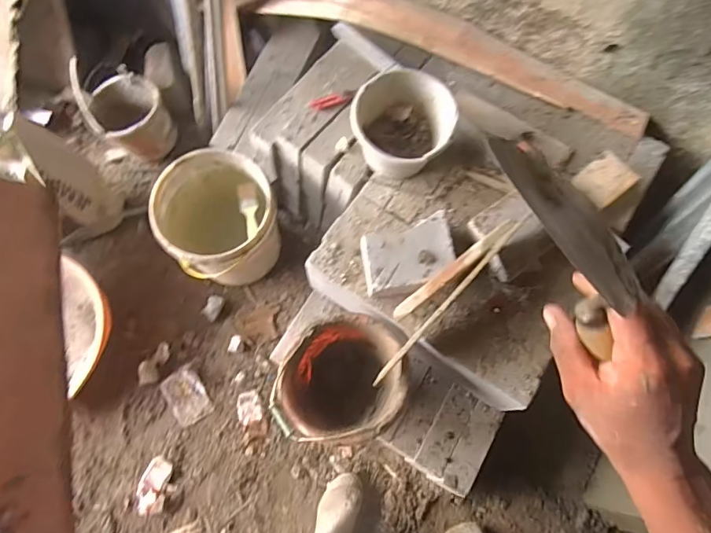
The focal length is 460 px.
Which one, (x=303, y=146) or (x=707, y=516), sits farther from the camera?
(x=303, y=146)

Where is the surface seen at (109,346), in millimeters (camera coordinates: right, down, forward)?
(-744, 242, 1390)

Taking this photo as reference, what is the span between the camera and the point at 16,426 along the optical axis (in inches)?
20.29

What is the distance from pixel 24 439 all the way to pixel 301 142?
856 millimetres

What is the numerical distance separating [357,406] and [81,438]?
82.3 cm

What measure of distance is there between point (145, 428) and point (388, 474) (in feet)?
2.36

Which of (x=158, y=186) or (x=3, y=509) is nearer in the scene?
(x=3, y=509)

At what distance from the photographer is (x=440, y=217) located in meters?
1.06

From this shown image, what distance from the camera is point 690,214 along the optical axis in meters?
1.19

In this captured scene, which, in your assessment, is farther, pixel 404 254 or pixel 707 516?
pixel 404 254

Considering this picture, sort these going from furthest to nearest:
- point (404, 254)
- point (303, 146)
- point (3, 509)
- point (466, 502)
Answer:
point (466, 502) > point (303, 146) > point (404, 254) > point (3, 509)

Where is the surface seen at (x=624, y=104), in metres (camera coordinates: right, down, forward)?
(0.746, -0.450, 1.273)

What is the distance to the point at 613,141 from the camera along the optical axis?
1.25 metres

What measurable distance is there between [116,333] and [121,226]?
1.190 feet

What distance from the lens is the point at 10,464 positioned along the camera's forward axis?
19.91 inches

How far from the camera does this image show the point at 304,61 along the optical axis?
1.51 metres

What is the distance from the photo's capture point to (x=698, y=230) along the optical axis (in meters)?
1.08

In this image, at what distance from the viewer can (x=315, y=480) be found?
51.54 inches

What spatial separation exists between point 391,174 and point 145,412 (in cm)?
99.5

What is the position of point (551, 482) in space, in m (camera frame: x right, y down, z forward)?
(0.563, 0.619, 1.318)

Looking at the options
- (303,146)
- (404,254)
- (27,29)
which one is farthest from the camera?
(27,29)

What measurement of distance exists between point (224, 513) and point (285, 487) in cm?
17.8

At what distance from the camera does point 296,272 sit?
59.92 inches
